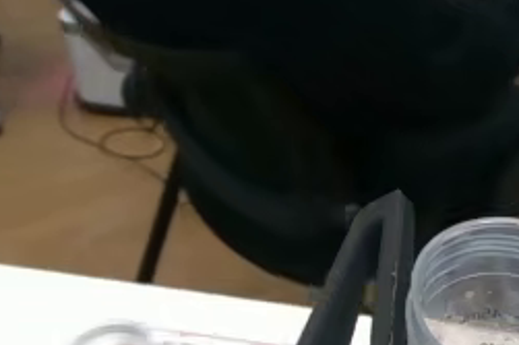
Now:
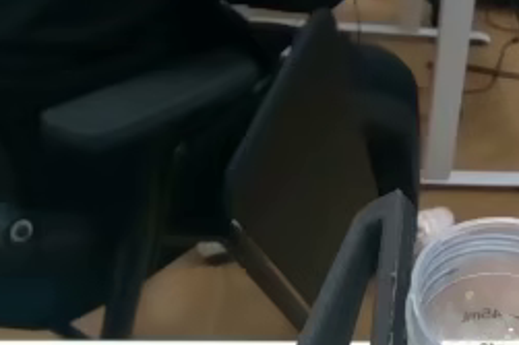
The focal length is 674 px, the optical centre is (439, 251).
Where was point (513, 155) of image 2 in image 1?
out of view
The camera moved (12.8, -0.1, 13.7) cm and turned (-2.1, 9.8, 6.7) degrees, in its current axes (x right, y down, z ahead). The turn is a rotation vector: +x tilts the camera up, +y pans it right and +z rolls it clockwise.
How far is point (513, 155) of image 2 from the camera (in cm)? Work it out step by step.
Same point in image 1: out of view, so can't triangulate
Depth ≈ 186.8 cm
